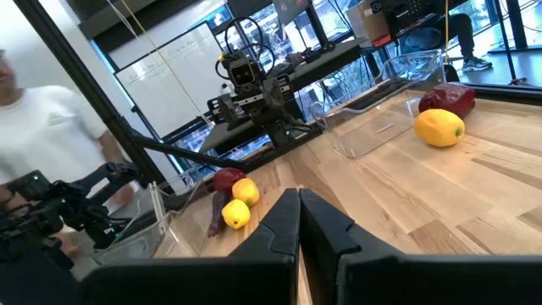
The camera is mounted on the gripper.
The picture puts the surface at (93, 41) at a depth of 3.19 m.
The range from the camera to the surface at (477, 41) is 2.98 m.
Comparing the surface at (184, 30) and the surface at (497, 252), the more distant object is the surface at (184, 30).
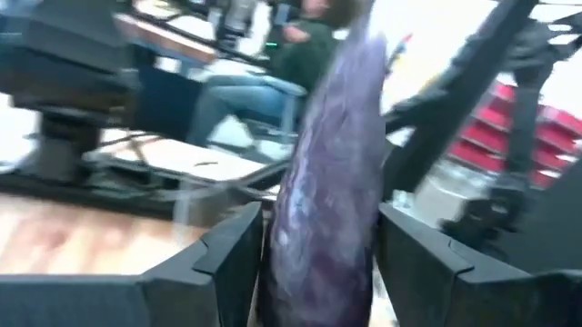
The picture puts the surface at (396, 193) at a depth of 0.35 m.
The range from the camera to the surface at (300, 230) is 0.08 m.
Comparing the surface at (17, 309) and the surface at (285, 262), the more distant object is the surface at (285, 262).
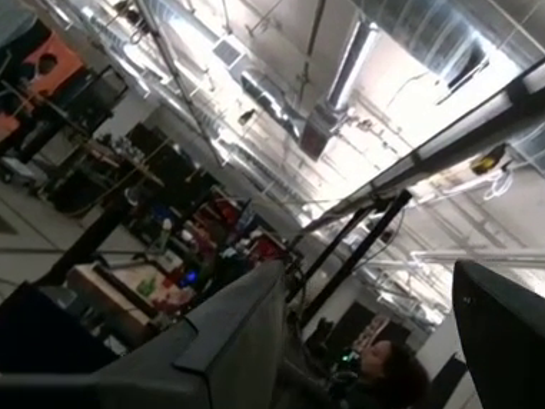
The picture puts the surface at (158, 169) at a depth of 5.25 m.
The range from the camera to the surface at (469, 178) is 3.48 m.
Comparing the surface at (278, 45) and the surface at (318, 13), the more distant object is the surface at (278, 45).
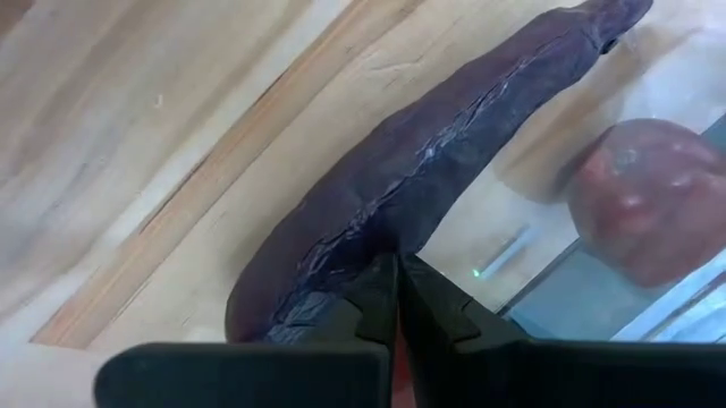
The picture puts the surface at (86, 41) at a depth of 0.08 m.
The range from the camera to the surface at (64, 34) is 0.07 m.
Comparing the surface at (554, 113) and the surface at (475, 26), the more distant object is the surface at (554, 113).
